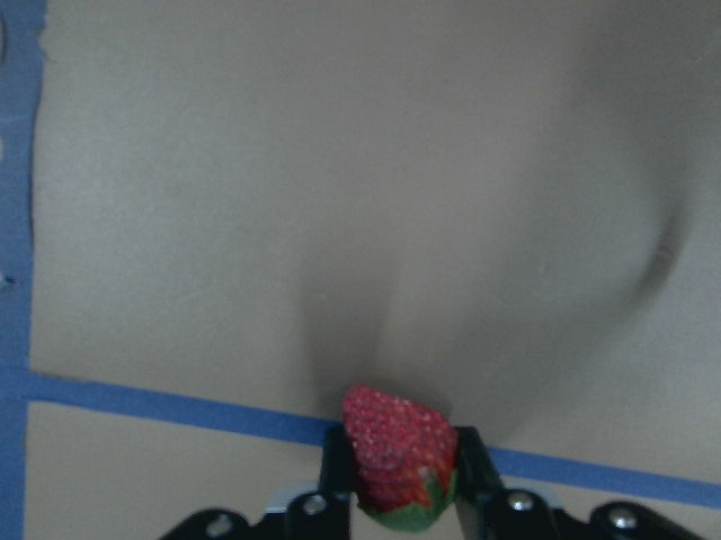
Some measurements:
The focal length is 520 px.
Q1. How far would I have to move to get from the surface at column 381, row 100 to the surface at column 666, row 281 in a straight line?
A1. 3.7 inches

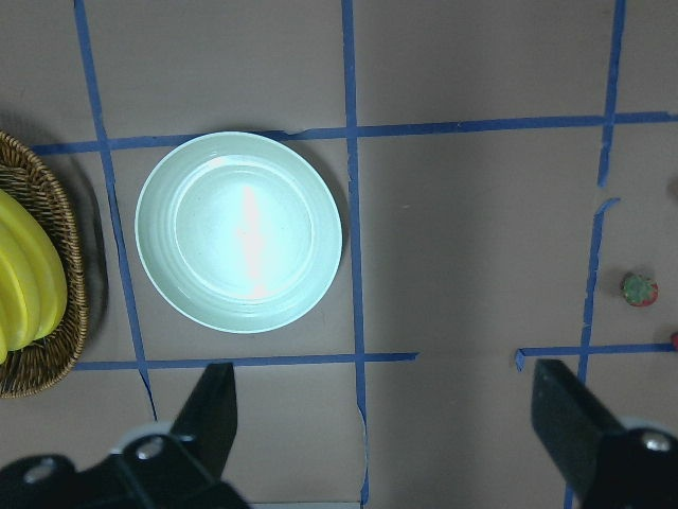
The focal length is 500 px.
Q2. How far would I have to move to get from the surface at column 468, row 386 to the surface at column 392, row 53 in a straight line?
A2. 13.8 inches

